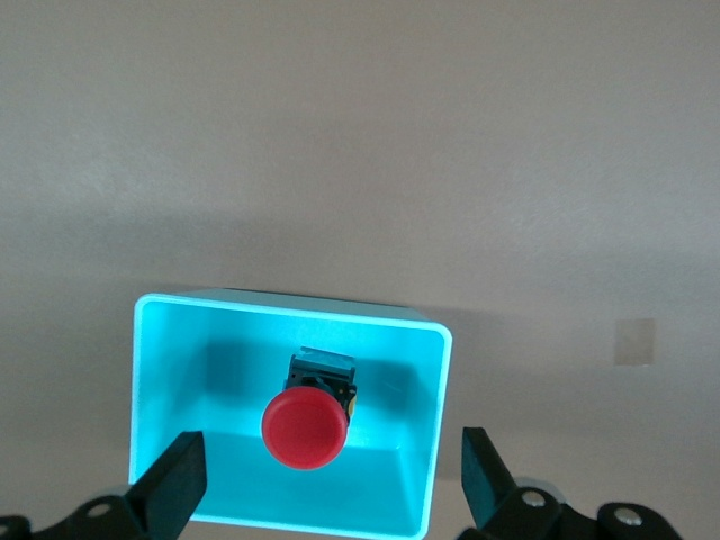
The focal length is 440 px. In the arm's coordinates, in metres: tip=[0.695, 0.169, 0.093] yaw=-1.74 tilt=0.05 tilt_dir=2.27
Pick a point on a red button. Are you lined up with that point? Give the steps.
Red button: at (304, 421)
Going straight down, the gripper lands at: (342, 408)
Offset right in the picture ≈ -0.017 m
Offset up in the picture ≈ -0.004 m
Picture right, in the arm's axes = (cos(yaw), sin(yaw)) = (cos(-1.74), sin(-1.74)) = (-0.168, -0.986)
Picture up, in the arm's axes = (-sin(yaw), cos(yaw)) = (0.986, -0.168)
Move = offset right · picture right + offset up · picture up = -0.017 · (-0.168, -0.986) + (-0.004) · (0.986, -0.168) = (-0.001, 0.017) m
New position = tip + move = (0.695, 0.169) + (-0.001, 0.017) = (0.694, 0.186) m
Length of the move = √((-0.001)² + 0.017²) = 0.017 m
Lined up (within 0.02 m)? 0.017 < 0.02, so yes
